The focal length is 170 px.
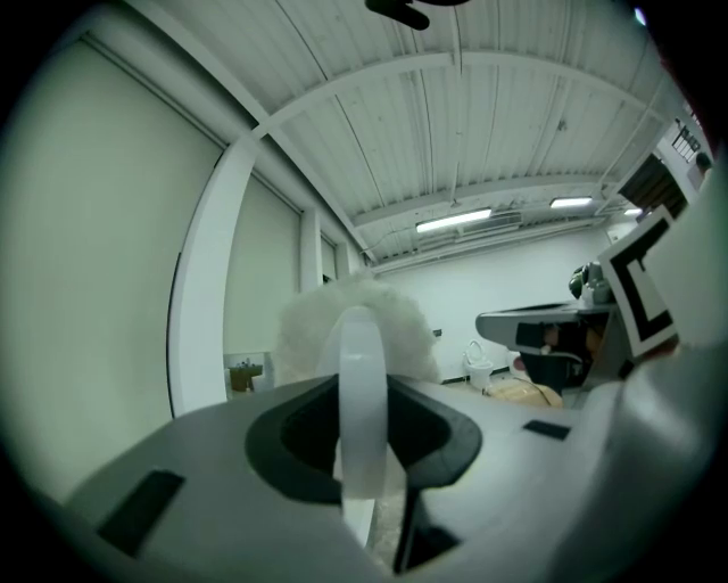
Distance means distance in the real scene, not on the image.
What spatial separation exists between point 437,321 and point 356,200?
2.588 meters

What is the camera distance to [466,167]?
65.74 inches

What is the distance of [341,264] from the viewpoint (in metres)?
2.447

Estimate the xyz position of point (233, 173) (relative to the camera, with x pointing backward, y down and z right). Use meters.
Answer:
(-0.793, -0.725, -0.797)

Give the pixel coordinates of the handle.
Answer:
(362, 399)

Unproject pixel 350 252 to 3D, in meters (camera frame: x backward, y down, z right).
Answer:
(-2.649, -0.599, -0.177)

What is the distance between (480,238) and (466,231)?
0.315 m

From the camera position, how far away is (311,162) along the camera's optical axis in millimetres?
1412

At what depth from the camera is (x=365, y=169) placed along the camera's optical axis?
1.669 meters

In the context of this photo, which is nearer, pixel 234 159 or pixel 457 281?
pixel 234 159

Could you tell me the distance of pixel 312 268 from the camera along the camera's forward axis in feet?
5.104

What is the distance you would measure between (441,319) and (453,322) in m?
0.230

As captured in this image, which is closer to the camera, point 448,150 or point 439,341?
point 448,150

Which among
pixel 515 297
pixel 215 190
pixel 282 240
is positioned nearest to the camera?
pixel 215 190

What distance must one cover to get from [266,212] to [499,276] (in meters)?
3.954

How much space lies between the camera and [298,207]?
170.1cm

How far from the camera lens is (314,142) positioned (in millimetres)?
1280

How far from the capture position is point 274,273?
4.111 feet
